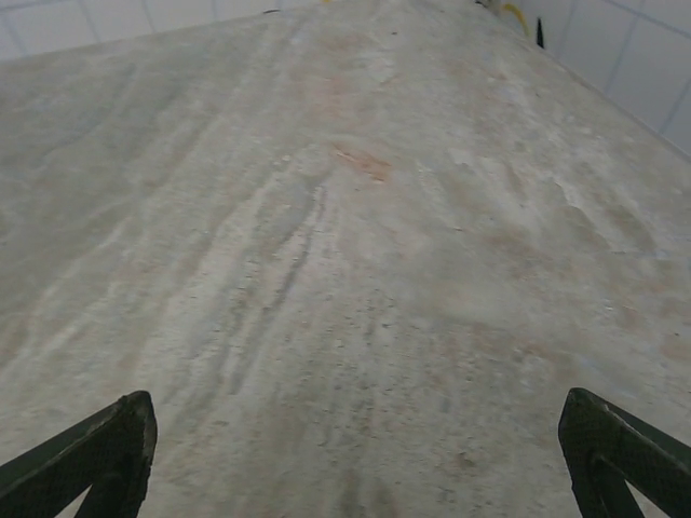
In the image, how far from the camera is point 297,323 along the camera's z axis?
7.61 inches

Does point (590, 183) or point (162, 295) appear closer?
point (162, 295)

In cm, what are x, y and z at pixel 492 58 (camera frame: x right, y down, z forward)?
(11.8, -16.6, 34.6)

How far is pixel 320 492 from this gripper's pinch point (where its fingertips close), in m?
0.071

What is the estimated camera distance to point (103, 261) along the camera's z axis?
22.9cm

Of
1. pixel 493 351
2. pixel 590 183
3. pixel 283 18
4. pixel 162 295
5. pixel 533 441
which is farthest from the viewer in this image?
pixel 283 18

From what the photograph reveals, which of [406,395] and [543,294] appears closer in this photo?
[406,395]

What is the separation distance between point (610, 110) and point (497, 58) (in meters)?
0.104

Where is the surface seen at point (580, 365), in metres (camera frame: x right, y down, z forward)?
(0.093, 0.043, 0.169)

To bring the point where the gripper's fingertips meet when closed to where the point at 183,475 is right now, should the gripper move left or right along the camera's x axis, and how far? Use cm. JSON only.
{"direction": "left", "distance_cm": 6.3}

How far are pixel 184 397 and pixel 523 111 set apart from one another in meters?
0.274

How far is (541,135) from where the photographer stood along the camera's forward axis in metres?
0.272

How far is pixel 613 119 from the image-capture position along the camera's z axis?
278 millimetres

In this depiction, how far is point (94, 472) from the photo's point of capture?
0.074 m

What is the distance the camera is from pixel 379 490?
14.6 centimetres

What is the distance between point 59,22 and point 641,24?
553 mm

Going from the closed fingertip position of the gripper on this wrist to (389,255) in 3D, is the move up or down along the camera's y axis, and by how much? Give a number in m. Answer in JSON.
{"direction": "up", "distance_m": 0.037}

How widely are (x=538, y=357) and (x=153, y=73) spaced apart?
39.0cm

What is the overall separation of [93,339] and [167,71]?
0.282 m

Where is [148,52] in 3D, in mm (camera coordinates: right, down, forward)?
(-200, -206, 415)

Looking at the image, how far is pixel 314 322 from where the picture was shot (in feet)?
0.633

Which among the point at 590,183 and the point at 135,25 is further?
the point at 135,25

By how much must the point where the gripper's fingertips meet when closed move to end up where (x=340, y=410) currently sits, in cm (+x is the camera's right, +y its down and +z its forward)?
(-0.6, 2.4, 7.0)

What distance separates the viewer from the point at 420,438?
15.6 centimetres

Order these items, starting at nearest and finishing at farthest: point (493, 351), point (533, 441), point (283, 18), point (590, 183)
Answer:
point (533, 441)
point (493, 351)
point (590, 183)
point (283, 18)

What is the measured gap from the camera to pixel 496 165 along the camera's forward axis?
0.837 feet

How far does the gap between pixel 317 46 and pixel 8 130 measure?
0.874ft
